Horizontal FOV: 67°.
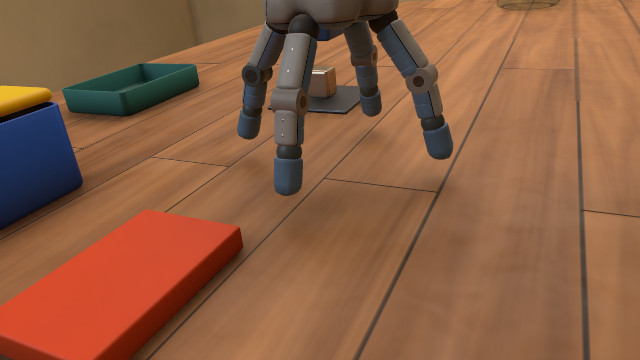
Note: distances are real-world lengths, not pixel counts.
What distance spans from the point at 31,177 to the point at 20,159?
0.059ft

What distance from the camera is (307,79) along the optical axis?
343mm

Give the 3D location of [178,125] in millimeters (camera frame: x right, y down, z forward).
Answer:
(-174, -67, 592)

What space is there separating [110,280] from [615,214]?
1.082 feet

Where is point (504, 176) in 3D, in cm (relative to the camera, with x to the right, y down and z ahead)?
(15.1, -0.3, 39.5)

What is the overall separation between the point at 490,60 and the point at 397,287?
581 mm

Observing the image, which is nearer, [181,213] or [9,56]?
[181,213]

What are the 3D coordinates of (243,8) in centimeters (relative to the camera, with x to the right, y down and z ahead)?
(-52.6, -117.9, 331.5)

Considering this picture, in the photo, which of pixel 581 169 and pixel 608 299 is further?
pixel 581 169

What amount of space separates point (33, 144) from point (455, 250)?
1.127ft

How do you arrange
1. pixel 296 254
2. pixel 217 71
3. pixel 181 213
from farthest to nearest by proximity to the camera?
pixel 217 71 > pixel 181 213 > pixel 296 254

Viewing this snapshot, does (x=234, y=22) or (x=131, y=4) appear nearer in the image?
(x=131, y=4)

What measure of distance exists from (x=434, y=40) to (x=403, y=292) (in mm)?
765

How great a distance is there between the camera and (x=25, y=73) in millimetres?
2447

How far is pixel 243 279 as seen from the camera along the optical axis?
0.984ft

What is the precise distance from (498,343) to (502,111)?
359 millimetres

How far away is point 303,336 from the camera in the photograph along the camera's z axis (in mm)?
251

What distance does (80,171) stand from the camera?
48.4cm

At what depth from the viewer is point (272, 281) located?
296mm

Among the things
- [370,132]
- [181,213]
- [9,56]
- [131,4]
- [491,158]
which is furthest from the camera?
[131,4]

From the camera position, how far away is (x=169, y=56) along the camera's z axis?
103.1 cm

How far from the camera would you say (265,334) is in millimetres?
255

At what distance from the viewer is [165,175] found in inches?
17.98
